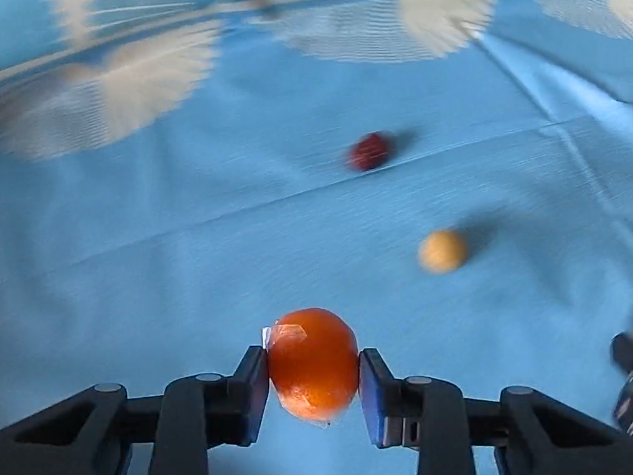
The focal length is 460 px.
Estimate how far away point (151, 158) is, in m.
0.34
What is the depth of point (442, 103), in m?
0.36
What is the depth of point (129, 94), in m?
0.39
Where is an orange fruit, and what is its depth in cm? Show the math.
Location: (310, 346)
Edge pixels: (313, 308), (313, 421)
Size in the image = 421 − 308 = 113 px
True size ≈ 3.6 cm
Depth = focal length × true size ÷ size in the image = 460 × 3.6 ÷ 113 = 14.7 cm
